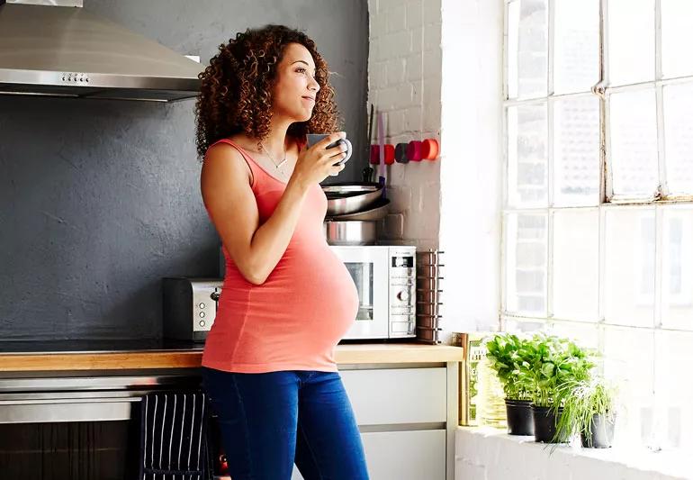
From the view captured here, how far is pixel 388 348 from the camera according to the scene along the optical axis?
327cm

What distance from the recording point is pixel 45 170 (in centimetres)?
353

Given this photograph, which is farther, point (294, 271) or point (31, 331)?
point (31, 331)

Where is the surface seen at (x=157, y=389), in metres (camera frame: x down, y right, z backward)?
(0.43, -0.54, -3.02)

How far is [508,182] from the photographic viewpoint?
11.7 ft

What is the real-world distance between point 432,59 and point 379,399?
1149 millimetres

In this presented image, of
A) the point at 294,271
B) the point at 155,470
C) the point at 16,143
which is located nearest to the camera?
the point at 294,271

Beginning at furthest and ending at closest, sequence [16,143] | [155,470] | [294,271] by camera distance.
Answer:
[16,143]
[155,470]
[294,271]

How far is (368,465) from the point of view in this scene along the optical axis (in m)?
3.21

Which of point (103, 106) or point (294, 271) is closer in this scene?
point (294, 271)

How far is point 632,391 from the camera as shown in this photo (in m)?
2.98

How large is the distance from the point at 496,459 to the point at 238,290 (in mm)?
1175

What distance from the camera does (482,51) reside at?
3.56 metres

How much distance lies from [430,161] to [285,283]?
126cm

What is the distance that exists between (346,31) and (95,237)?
3.92 feet

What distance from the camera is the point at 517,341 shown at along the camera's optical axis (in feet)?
10.3

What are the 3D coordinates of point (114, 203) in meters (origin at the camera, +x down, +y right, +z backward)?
(-0.13, -0.79, -3.60)

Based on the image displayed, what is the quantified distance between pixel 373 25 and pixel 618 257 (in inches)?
53.8

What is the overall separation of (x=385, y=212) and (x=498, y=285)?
45cm

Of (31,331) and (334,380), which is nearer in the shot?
(334,380)

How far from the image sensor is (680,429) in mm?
2834

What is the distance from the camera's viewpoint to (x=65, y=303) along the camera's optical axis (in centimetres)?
353

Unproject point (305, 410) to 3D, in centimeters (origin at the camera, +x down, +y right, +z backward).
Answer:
(39, -9, -242)
